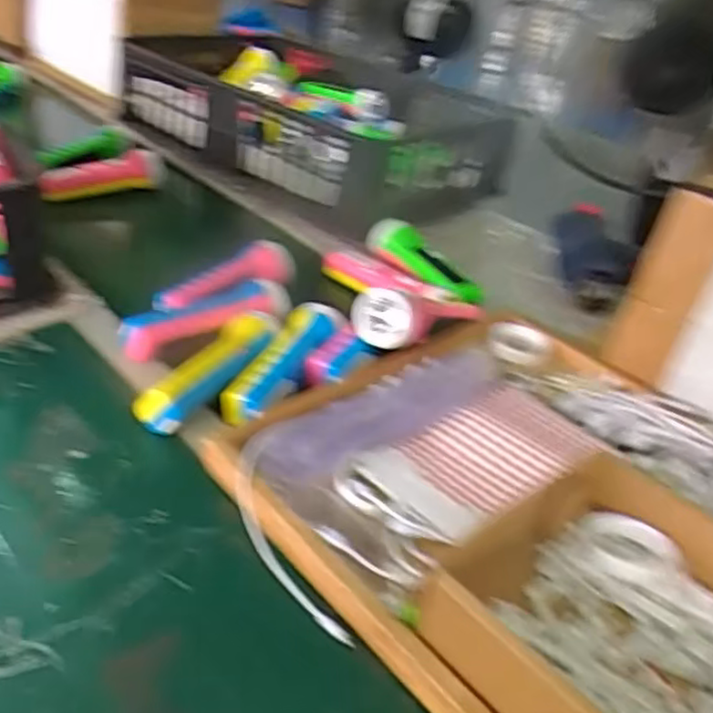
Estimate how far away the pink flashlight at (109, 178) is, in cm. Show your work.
Endpoints: (39, 183), (164, 165)
Actual size ≈ 17.8 cm
Size in pixels = √((164 − 39)² + (183 − 165)²) = 126 px
Focal length ≈ 690 px
Depth = focal length × actual size / size in pixels = 690 × 17.8 / 126 = 97.5 cm
